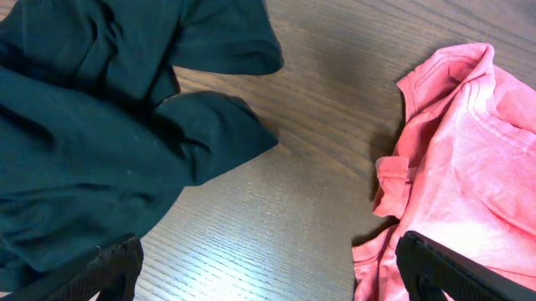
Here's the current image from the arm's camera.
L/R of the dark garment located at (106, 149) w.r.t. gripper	left
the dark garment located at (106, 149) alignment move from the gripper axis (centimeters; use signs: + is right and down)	(-14.6, 3.3)
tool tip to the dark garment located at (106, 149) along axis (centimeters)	14.7
